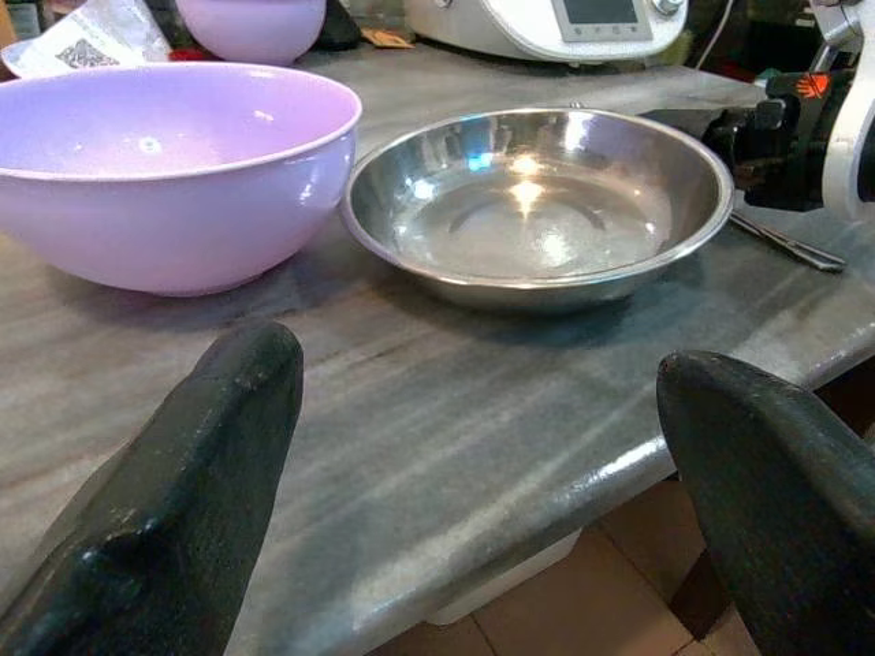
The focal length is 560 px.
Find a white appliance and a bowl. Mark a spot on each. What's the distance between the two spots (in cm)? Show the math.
White appliance: pixel (554, 30), depth: about 53.7 cm
Bowl: pixel (542, 211), depth: about 27.7 cm
Difference across the image: about 23.9 cm
Depth difference = 53.7 - 27.7 = 26.0 cm
Total distance = sqrt(difference across the image^2 + depth difference^2) = sqrt(23.9^2 + 26.0^2) = 35.3 cm
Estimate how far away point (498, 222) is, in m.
0.27
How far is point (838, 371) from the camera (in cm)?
21.2
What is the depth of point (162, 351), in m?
0.19
